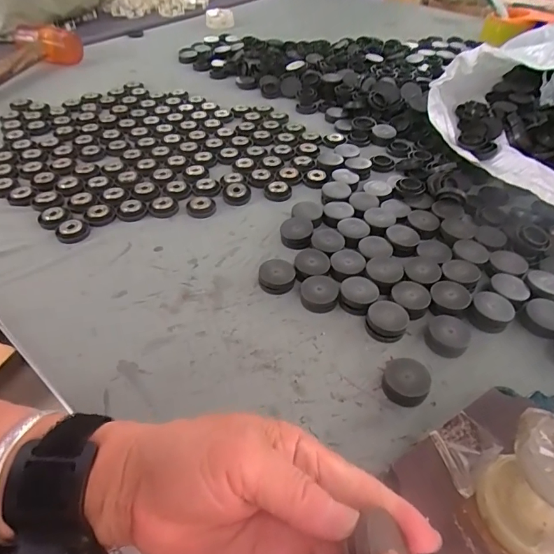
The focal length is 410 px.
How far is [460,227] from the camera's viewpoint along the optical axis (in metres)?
0.430

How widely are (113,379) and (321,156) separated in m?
0.371

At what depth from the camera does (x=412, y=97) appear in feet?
1.972

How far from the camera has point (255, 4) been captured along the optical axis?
1059 millimetres

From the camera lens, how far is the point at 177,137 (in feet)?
1.893

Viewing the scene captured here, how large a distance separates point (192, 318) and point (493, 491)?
0.803ft

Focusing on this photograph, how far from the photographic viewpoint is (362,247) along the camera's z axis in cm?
40.6

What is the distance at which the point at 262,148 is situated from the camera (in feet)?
1.826

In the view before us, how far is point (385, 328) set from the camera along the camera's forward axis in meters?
0.338

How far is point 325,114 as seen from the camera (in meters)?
0.630

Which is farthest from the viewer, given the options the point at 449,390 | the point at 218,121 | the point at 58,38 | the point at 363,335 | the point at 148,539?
the point at 58,38

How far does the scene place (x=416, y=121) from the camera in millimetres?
589

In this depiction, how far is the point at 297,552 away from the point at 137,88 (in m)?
0.701

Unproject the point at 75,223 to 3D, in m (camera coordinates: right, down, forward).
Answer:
(-0.211, -0.056, 0.433)

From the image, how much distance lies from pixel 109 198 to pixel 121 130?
0.171 m

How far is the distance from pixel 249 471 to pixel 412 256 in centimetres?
28.8

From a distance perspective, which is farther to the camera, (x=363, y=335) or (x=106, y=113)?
(x=106, y=113)

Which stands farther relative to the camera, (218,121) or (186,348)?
(218,121)

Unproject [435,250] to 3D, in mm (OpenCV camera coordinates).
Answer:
(154, -26, 401)

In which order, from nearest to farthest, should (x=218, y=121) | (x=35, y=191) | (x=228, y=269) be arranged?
1. (x=228, y=269)
2. (x=35, y=191)
3. (x=218, y=121)

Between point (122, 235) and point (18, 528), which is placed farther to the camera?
point (122, 235)

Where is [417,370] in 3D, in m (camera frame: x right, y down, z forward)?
(0.103, 0.069, 0.303)

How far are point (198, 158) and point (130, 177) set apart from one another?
0.091 metres
